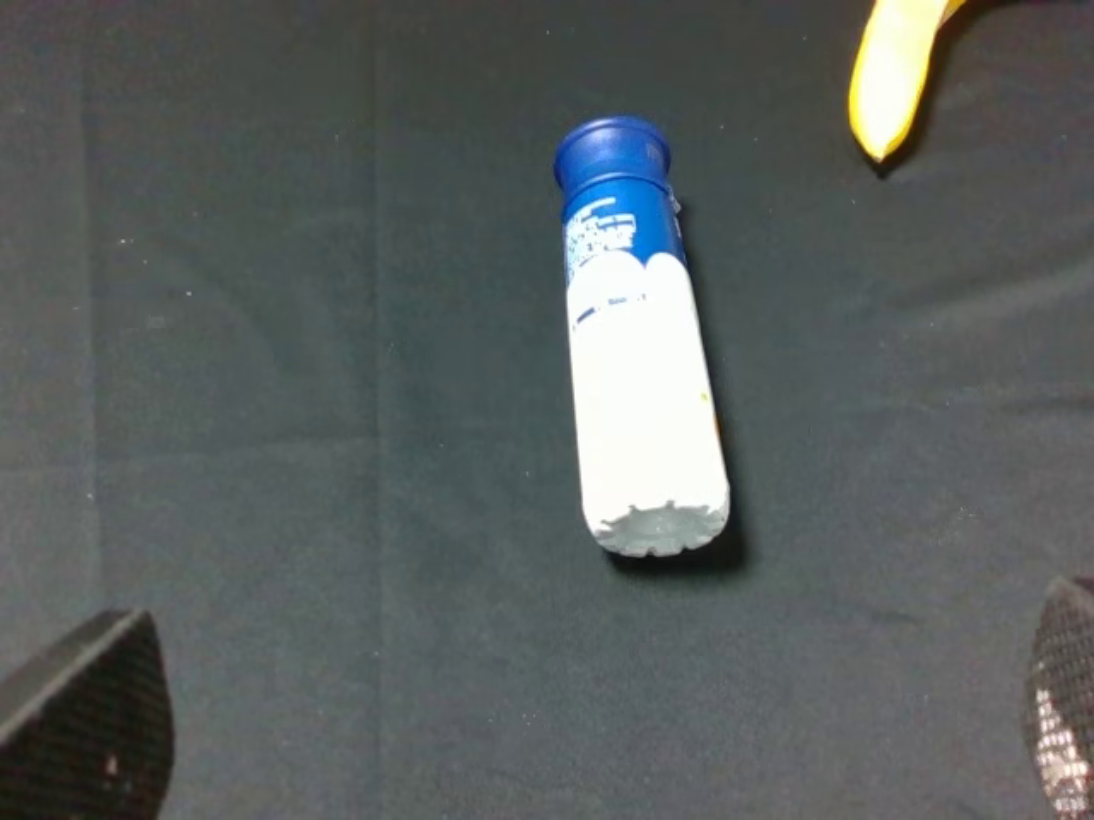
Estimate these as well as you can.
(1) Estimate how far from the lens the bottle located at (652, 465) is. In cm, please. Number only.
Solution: 34.8
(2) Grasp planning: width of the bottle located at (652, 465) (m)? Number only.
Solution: 0.048
